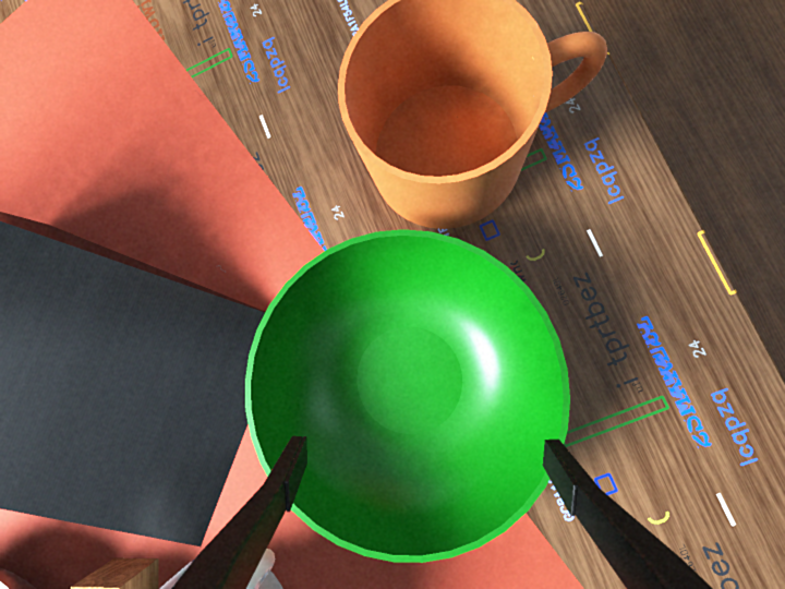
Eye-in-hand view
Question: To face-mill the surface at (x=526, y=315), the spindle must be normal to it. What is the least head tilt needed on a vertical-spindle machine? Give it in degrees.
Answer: ~69°

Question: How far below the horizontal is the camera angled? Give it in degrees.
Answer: ~80°

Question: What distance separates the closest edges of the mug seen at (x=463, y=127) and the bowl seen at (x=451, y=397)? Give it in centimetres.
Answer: ~1.4 cm

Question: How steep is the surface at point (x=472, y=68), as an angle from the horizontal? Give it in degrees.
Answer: ~90°

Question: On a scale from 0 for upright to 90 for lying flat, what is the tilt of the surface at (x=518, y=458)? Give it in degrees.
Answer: ~33°

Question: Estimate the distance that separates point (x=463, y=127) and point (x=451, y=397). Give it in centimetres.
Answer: ~16.1 cm

